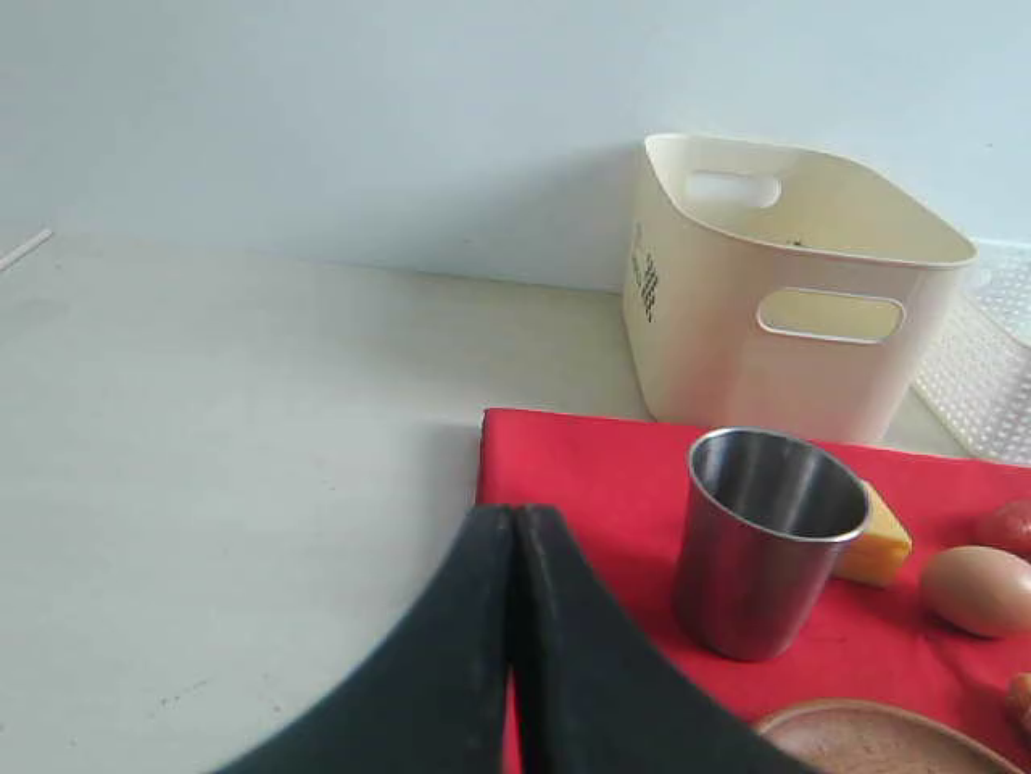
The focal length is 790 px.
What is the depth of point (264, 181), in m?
0.661
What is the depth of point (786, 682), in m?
0.340
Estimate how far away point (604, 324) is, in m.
0.655
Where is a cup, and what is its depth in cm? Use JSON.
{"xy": [762, 542], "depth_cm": 31.2}
